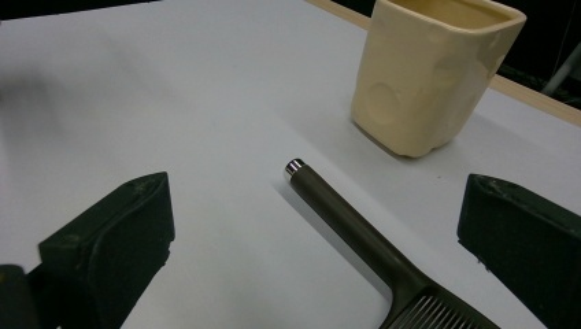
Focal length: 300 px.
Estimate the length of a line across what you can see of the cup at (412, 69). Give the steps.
Real span ≈ 9.5 cm
Edge pixels: (361, 57), (485, 87)
Apparent span = √((485 − 361)² + (87 − 57)²) = 128 px
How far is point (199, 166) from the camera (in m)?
0.23
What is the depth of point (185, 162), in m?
0.24
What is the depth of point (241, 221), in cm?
20.1
